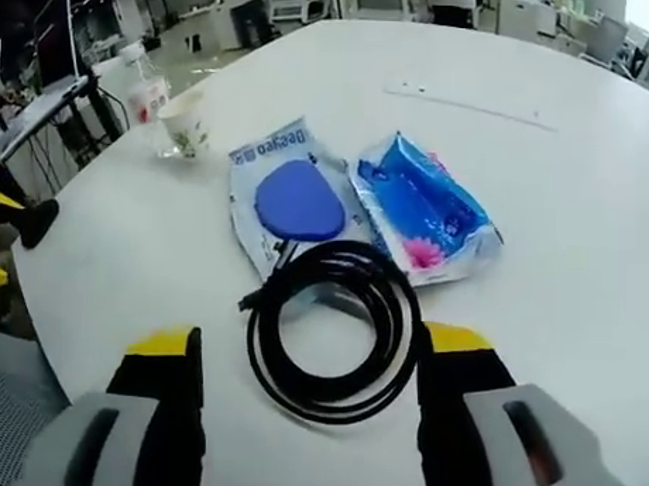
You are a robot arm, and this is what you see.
Distance between the blue packet @ (422, 207) and the paper cup @ (184, 124) please In the real scene, the blue packet @ (422, 207) and the paper cup @ (184, 124) are separated by 282 mm, point to point.
Hey, which is nearer the camera, pixel (251, 23) or the blue packet @ (422, 207)? Of pixel (251, 23) and the blue packet @ (422, 207), the lower depth value goes to the blue packet @ (422, 207).
What's the camera depth reading for the blue lid @ (291, 203)? The distance between the lens and the blue lid @ (291, 203) is 277 mm.
Camera distance of the paper cup @ (184, 124)? The camera sees the paper cup @ (184, 124) at a depth of 309 mm.
Now determine: the plastic bottle @ (143, 95) or the thin white strip @ (467, 103), which is farther from the camera? Comparing the thin white strip @ (467, 103) and the plastic bottle @ (143, 95), the more distant object is the thin white strip.
I'd like the distance from the camera to pixel (498, 40). Measured from the camera, pixel (498, 40) is 617 mm away.
Taking depth into account, what's the distance between the plastic bottle @ (143, 95) and the thin white strip @ (467, 103)? As the crow flies, the plastic bottle @ (143, 95) to the thin white strip @ (467, 103) is 469 mm.
